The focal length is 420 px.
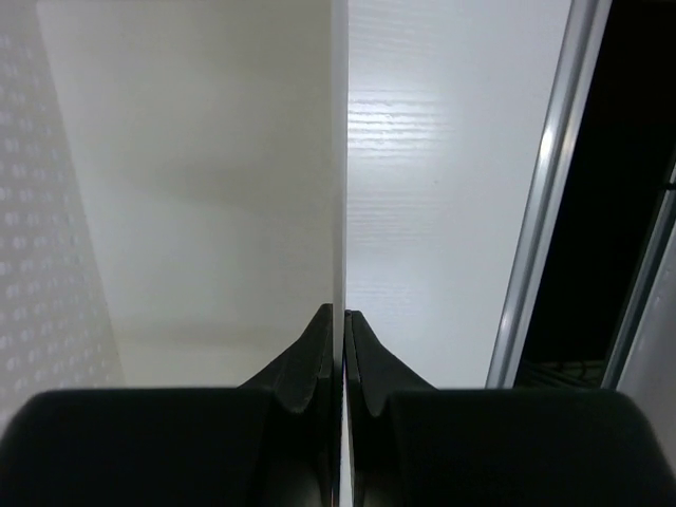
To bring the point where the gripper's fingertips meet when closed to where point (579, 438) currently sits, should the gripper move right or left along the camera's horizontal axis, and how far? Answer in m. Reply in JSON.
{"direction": "right", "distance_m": 0.020}

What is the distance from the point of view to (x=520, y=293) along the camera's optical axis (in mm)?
331

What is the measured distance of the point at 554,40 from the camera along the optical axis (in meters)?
0.262

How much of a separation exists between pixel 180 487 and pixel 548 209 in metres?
0.333

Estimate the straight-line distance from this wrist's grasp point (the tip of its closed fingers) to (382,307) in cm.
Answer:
16.9

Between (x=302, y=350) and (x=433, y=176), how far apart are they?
210 mm

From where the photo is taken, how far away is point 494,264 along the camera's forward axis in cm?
31.4

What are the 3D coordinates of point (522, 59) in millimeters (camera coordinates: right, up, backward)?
(113, 127, -263)

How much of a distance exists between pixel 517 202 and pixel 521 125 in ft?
0.176

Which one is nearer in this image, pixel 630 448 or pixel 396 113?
pixel 630 448

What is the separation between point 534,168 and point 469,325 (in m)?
0.129

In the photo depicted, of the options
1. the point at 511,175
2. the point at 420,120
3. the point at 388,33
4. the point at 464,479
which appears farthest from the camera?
the point at 511,175

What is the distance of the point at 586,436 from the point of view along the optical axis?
1.22 inches

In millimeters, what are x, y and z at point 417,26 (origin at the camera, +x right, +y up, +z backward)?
(43, 139, -247)

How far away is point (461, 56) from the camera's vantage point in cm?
25.7

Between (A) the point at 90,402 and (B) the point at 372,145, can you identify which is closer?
(A) the point at 90,402

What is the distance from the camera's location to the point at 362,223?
288mm

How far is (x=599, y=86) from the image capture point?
359 millimetres

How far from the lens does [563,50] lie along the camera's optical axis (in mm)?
270

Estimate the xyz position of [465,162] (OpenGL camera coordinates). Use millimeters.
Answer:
(81, 66, -282)

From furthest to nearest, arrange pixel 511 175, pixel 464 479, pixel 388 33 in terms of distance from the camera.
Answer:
pixel 511 175 → pixel 388 33 → pixel 464 479

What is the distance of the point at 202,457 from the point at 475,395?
0.021 metres

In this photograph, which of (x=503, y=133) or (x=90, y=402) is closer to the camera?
(x=90, y=402)

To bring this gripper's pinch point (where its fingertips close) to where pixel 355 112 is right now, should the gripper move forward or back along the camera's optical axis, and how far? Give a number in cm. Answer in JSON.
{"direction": "forward", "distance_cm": 11.1}

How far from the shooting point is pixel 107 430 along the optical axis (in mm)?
31

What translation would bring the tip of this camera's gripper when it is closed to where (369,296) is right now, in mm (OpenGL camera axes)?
(20, -6, -160)

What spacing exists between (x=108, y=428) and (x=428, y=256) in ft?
0.932
